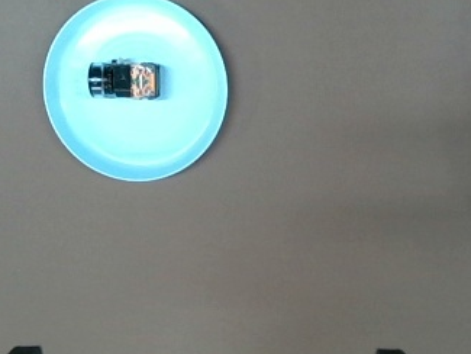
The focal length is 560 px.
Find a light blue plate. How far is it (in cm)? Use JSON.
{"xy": [129, 140], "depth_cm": 58.0}
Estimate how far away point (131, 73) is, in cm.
54.0
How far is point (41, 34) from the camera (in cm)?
56.7
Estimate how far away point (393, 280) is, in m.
0.600
